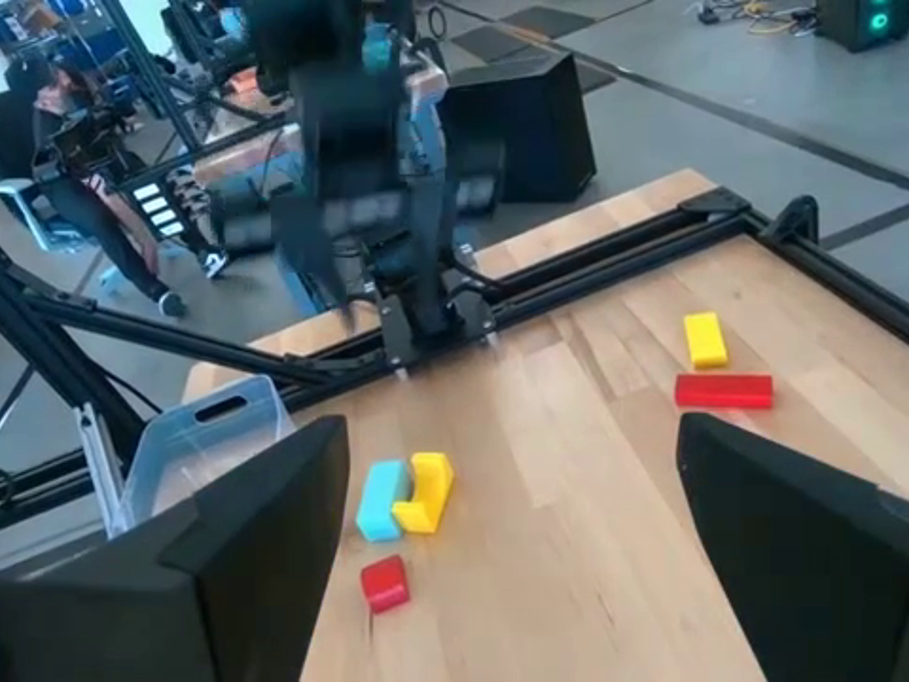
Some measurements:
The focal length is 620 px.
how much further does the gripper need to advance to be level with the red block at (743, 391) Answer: 14.1 in.
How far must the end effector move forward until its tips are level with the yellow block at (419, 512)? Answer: 12.5 in.
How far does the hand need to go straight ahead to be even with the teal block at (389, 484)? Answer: 13.6 in.
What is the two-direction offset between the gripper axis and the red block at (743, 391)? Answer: 8.5 in to the right, then 6.4 in down.
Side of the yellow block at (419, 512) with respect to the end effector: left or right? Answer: Left.
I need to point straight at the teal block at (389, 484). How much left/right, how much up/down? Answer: 3.0 in to the left, then 9.5 in down.
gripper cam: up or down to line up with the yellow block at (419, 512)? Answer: Down.
